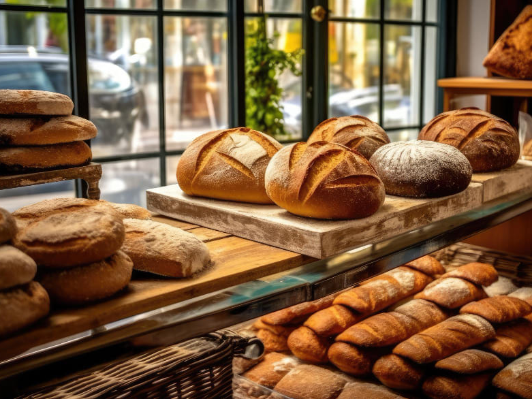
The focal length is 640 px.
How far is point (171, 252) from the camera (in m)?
1.046
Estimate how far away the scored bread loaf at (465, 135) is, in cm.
179.2
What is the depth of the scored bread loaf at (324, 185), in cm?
124.5
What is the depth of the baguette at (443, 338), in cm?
164.9
